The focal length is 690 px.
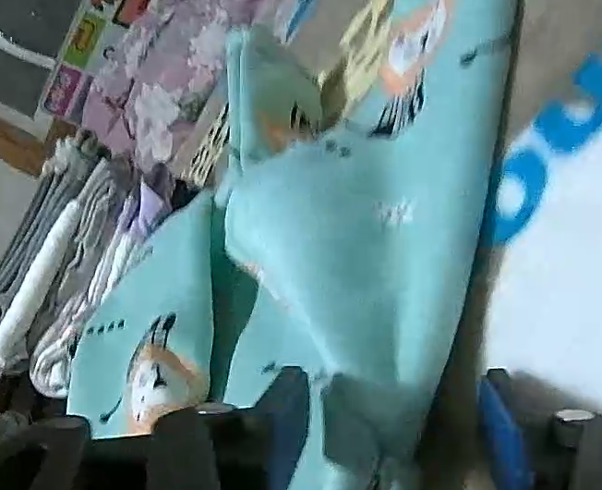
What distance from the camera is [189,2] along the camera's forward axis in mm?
1582

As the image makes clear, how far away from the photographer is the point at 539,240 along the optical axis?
0.533 ft

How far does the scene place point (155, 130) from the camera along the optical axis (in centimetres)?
159.4

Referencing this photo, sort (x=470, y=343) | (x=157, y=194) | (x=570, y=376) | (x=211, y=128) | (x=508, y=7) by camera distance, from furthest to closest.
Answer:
(x=211, y=128) > (x=157, y=194) > (x=508, y=7) > (x=470, y=343) > (x=570, y=376)

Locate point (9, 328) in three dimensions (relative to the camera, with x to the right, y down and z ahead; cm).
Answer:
(-30.5, 8.7, 67.0)

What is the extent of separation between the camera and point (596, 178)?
0.150 metres

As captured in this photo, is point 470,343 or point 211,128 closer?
point 470,343

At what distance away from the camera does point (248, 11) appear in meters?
1.422

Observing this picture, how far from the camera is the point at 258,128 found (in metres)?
0.351

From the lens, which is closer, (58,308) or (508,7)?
(508,7)

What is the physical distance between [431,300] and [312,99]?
0.824 ft

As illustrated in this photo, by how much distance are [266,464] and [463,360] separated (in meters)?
0.090

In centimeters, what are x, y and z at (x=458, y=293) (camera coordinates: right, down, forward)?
(4.1, 1.3, 17.6)

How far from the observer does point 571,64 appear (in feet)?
0.590

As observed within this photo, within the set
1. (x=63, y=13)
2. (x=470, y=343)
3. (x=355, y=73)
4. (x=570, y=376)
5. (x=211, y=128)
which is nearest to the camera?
(x=570, y=376)

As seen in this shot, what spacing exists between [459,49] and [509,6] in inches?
0.96

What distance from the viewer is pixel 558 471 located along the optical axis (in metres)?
0.082

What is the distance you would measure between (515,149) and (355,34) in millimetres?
283

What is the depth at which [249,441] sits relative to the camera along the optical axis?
0.094 meters

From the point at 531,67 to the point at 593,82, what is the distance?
3.8 centimetres

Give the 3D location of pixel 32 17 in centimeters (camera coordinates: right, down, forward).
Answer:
(-80.4, -65.1, 183.9)

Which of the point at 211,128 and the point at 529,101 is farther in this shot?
the point at 211,128

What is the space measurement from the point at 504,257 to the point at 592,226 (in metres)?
0.031
